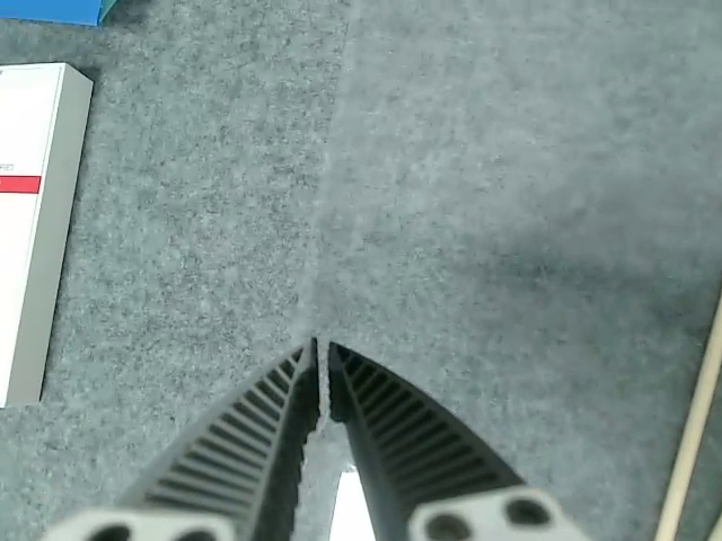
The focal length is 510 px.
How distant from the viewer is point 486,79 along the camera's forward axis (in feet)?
0.79

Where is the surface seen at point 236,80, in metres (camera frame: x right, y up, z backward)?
(-0.066, 0.103, -0.274)

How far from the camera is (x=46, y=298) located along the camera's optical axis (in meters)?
0.28

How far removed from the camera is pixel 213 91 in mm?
277

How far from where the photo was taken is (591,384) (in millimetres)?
212

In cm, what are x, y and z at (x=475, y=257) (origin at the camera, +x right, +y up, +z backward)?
(5.3, 0.6, -23.0)

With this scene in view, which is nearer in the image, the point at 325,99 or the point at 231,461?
the point at 231,461

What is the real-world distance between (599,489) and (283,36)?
0.857 ft

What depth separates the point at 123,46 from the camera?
0.971 feet

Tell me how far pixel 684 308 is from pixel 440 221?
106mm

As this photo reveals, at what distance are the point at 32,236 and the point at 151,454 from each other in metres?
0.13

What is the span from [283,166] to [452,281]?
0.10 m

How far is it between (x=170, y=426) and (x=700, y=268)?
0.25 metres

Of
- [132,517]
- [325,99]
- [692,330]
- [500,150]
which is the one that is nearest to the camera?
[132,517]

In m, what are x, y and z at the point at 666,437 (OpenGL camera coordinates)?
(0.122, -0.066, -0.203)

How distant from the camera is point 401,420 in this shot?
10.0 centimetres

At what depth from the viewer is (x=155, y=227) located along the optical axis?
27.4 centimetres

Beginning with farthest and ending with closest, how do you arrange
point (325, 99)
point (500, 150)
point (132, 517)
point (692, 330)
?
point (325, 99) > point (500, 150) > point (692, 330) > point (132, 517)

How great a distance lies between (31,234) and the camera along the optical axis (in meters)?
0.27

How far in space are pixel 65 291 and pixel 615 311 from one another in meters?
0.28

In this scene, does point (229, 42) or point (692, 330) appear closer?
point (692, 330)

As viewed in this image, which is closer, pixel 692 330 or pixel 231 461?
pixel 231 461

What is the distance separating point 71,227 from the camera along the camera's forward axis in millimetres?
287
